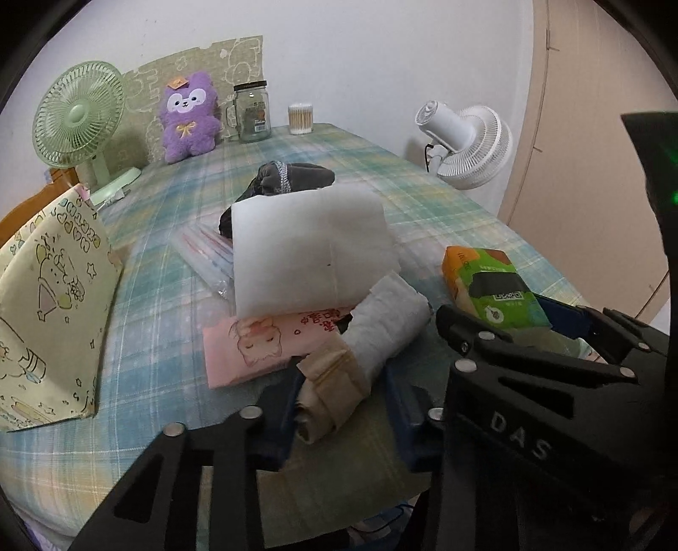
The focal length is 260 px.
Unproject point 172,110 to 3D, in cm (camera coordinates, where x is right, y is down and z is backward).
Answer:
(-36.3, -39.9, -36.0)

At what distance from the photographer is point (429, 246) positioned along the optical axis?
202 mm

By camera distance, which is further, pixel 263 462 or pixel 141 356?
pixel 141 356

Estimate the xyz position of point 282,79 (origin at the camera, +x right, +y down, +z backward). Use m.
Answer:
(-0.150, -0.545, -0.470)

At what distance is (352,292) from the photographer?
0.436 feet

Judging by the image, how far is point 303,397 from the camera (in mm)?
93

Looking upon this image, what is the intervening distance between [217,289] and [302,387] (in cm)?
8.9

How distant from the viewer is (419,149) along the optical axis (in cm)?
76.1

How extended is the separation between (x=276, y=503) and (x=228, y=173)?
394mm

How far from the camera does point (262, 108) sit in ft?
1.400

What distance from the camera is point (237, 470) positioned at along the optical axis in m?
0.051

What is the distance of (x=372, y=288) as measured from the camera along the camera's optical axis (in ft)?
0.433

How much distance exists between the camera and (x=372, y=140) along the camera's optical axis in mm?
688

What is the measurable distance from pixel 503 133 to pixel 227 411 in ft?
2.536

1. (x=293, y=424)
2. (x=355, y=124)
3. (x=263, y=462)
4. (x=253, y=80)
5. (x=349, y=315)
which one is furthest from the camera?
(x=355, y=124)

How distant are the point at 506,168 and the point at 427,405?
1.266 meters

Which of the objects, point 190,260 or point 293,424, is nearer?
point 293,424

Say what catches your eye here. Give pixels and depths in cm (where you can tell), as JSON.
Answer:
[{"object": "rolled cloth", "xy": [365, 352], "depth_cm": 11.0}, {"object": "dark grey garment", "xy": [293, 178], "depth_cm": 16.5}, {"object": "tissue pack", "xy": [492, 288], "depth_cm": 13.2}, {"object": "pink printed pack", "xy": [263, 343], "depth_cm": 12.8}, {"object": "yellow printed bag", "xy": [51, 305]}]
